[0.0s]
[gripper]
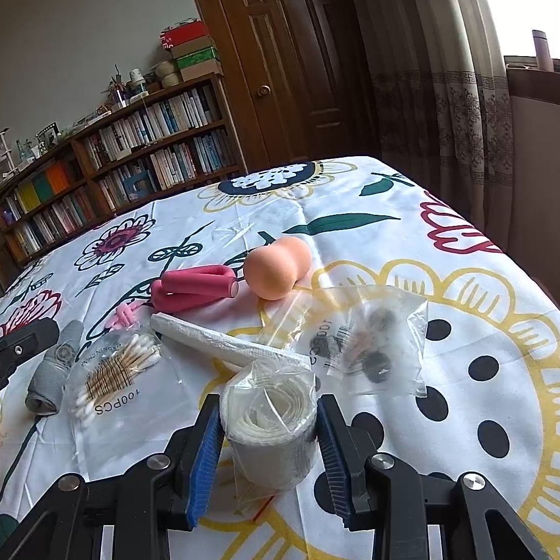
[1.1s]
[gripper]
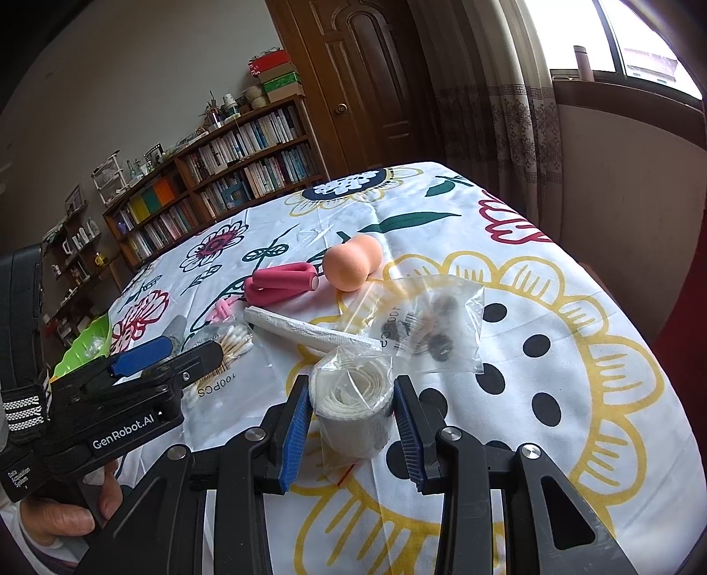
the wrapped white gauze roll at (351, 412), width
roughly 31 mm
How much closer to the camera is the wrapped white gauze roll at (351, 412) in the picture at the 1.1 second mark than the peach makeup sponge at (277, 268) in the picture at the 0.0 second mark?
107 mm
